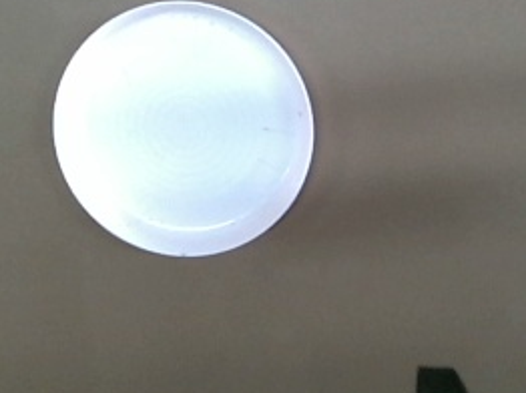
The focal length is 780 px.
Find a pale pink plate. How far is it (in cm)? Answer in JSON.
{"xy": [181, 131], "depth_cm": 56.1}
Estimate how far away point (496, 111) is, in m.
0.542
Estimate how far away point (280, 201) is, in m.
0.553
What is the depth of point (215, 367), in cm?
59.6
